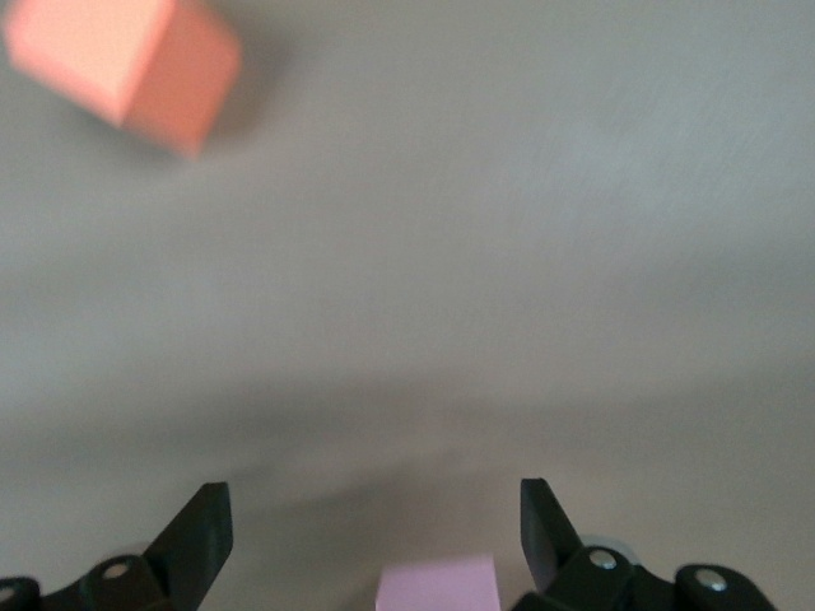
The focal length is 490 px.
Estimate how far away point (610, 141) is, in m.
0.249
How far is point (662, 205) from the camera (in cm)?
24.8
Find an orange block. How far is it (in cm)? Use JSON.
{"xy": [148, 64], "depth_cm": 21.4}
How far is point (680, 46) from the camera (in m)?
0.244
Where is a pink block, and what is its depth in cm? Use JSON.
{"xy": [460, 584], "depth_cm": 25.6}
